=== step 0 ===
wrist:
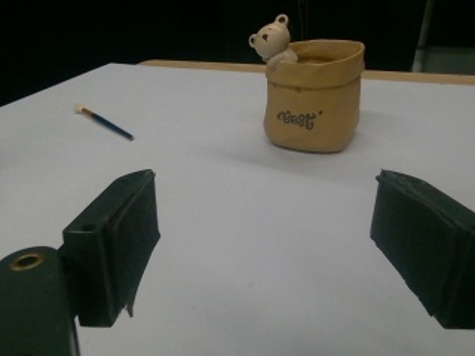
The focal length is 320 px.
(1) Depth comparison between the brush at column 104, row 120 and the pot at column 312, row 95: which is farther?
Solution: the brush
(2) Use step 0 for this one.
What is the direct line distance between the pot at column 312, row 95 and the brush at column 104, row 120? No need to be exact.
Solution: 27 cm
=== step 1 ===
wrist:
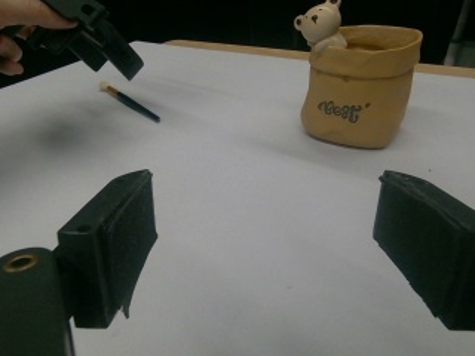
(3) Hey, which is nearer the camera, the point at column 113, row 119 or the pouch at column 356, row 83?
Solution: the pouch at column 356, row 83
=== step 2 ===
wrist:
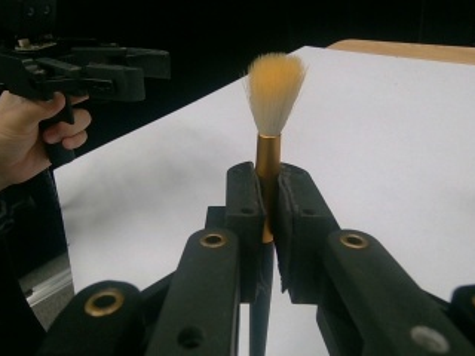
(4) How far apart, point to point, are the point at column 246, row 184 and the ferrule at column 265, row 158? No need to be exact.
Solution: 1 cm
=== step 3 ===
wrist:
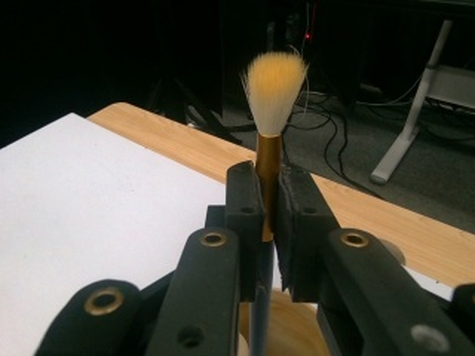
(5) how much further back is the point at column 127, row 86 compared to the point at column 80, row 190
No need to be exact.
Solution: 100 cm
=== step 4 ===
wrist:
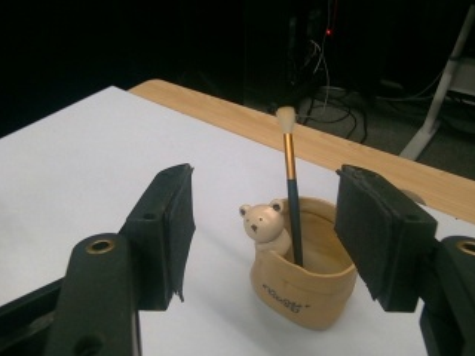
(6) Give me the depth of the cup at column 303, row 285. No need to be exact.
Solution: 21 cm
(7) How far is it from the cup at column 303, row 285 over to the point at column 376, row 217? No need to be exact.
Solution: 15 cm
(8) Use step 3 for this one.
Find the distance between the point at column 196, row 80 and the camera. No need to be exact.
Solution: 154 cm
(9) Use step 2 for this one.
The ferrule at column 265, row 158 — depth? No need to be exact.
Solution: 9 cm
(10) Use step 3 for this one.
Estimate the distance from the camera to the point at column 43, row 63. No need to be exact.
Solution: 106 cm
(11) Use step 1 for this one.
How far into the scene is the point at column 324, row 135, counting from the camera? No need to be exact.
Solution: 26 cm
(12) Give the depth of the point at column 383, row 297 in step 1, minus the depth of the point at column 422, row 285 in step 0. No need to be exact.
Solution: 7 cm
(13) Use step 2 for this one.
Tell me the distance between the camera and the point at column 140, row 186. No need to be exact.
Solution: 38 cm
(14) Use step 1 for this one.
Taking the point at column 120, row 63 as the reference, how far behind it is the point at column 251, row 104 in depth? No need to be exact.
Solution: 5 cm
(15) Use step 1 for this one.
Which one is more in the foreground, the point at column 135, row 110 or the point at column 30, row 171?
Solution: the point at column 30, row 171
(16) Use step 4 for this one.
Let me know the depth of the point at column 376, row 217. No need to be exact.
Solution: 8 cm
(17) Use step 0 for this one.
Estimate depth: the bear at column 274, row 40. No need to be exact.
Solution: 24 cm
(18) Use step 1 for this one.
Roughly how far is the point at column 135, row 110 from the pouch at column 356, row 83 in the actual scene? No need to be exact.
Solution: 25 cm
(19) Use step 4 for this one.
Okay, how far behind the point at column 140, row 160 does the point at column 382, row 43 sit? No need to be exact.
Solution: 109 cm
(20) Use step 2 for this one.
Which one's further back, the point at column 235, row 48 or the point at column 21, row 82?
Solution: the point at column 235, row 48
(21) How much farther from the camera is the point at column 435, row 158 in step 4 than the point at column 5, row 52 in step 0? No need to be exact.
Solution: 53 cm
